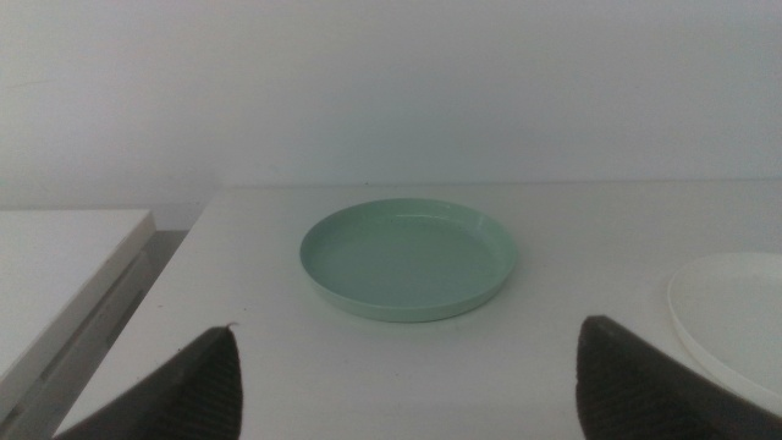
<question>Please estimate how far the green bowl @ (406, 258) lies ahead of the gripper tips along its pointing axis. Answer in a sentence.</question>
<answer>Measured along the approach axis, the fingertips are short of the green bowl @ (406, 258) by 33.7 centimetres.</answer>
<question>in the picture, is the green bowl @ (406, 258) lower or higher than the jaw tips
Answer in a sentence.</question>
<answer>In the picture, the green bowl @ (406, 258) appears higher than the jaw tips.</answer>
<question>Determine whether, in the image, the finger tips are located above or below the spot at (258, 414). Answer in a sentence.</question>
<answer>The finger tips appear above the spot at (258, 414) in the image.</answer>
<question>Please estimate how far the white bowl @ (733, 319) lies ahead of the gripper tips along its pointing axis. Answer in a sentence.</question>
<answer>Measured along the approach axis, the fingertips are short of the white bowl @ (733, 319) by 24.1 centimetres.</answer>
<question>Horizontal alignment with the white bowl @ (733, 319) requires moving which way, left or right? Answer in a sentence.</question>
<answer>Measured against the claw, the white bowl @ (733, 319) lies right.</answer>
